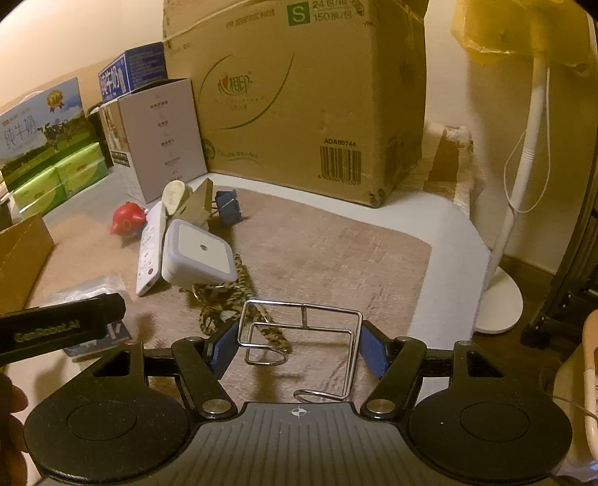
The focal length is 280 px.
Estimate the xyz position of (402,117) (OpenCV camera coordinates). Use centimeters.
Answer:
(13.9, -18.8, 31.9)

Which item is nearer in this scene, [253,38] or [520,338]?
[253,38]

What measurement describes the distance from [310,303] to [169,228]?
13.5 centimetres

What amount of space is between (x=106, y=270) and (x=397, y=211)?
357 mm

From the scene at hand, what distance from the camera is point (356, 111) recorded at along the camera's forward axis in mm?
264

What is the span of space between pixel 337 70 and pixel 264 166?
0.181 metres

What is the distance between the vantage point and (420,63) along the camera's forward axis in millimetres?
335

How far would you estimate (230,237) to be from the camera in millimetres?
305

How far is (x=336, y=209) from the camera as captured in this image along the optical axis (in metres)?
0.331

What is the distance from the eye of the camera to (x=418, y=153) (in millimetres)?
437

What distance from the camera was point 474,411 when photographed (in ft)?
0.159

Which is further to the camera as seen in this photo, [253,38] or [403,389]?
[253,38]

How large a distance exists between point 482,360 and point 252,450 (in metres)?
0.074

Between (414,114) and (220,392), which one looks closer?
(220,392)

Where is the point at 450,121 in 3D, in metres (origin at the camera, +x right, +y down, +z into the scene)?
(0.471, -0.425, 0.694)

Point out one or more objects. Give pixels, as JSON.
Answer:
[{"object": "wire rack", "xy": [304, 316]}]

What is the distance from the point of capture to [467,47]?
16.47 inches

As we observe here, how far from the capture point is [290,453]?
0.044 meters
